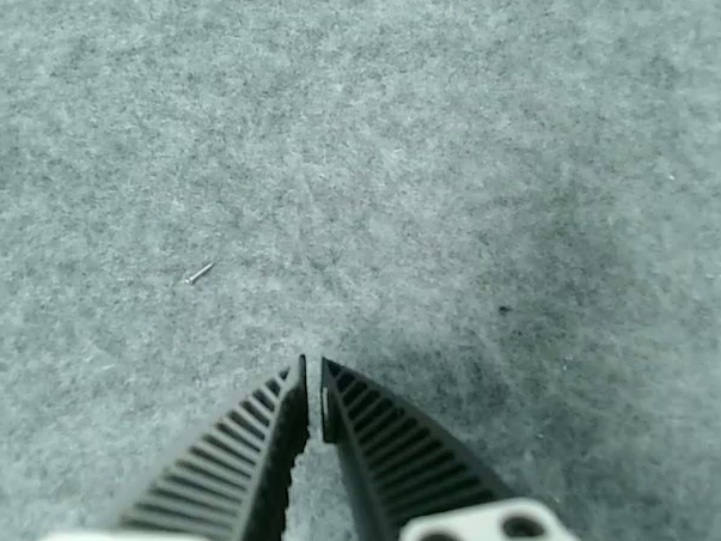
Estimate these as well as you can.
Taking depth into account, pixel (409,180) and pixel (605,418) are 8 centimeters apart.
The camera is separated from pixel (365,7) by 15 centimeters.
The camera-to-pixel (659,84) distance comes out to 15 centimeters.
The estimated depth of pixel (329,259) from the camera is 14 centimeters.
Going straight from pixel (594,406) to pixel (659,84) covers 9 centimeters.
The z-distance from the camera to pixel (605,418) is 14 centimeters.
